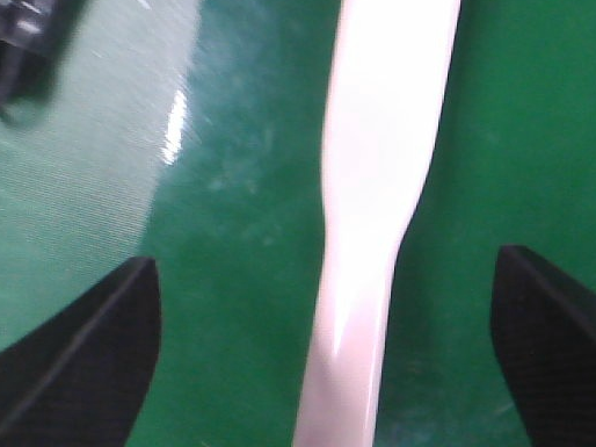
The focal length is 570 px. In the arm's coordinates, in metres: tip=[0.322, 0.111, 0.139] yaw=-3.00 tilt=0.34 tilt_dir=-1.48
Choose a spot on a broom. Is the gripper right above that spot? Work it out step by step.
Broom: at (399, 65)
Spot straight below the gripper: (312, 209)
Offset right in the picture ~ 0.027 m
Offset up in the picture ~ 0.057 m
Picture right, in the arm's axes = (cos(yaw), sin(yaw)) = (cos(-3.00), sin(-3.00)) = (-0.990, -0.141)
Picture up, in the arm's axes = (-sin(yaw), cos(yaw)) = (0.141, -0.990)
Move = offset right * picture right + offset up * picture up = 0.027 * (-0.990, -0.141) + 0.057 * (0.141, -0.990) = (-0.019, -0.060) m
Target = tip + move = (0.322, 0.111) + (-0.019, -0.060) = (0.303, 0.051) m
Distance to move = sqrt((-0.019)**2 + (-0.060)**2) = 0.063 m
Lined up (within 0.02 m)? 0.063 >= 0.02, so no
